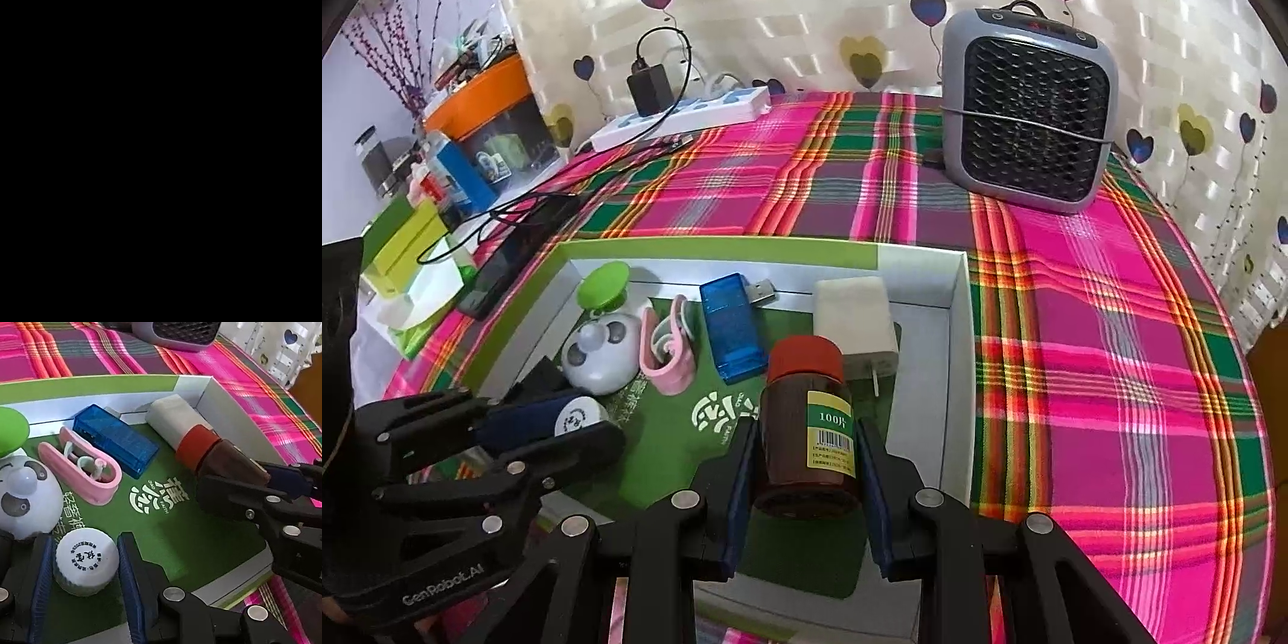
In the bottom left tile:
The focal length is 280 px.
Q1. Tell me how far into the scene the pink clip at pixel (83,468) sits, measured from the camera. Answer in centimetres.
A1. Depth: 14.7 centimetres.

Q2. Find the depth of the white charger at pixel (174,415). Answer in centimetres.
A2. Looks like 18.8 centimetres.

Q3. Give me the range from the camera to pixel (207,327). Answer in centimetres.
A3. 29.7 centimetres or so.

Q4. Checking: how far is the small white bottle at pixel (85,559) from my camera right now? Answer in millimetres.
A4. Roughly 106 millimetres.

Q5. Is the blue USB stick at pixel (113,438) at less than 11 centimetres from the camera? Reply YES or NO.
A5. NO.

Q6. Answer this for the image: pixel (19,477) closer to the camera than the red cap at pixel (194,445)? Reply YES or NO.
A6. YES.

